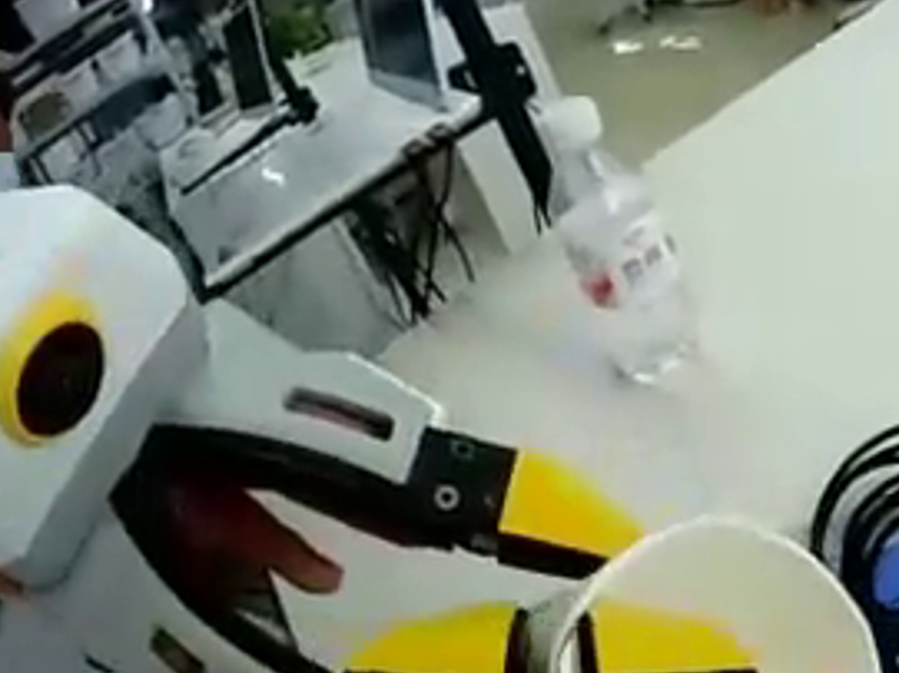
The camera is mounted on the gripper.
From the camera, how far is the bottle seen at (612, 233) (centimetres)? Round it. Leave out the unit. 36
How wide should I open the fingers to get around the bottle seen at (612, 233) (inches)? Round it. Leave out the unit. 2
